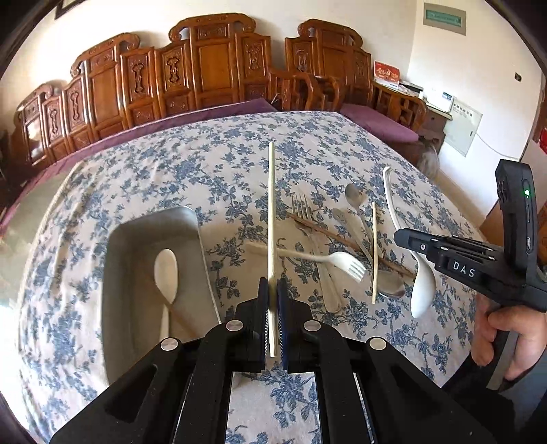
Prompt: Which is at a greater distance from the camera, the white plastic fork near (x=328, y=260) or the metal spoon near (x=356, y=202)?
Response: The metal spoon.

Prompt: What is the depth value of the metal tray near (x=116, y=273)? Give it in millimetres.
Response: 196 millimetres.

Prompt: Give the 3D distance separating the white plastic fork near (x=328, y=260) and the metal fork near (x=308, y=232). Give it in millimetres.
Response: 51 millimetres.

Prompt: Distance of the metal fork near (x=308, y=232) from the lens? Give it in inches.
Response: 11.4 inches.

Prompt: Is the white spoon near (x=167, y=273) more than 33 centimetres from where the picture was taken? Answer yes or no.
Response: No.

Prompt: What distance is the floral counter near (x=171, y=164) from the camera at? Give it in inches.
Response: 16.0 inches.

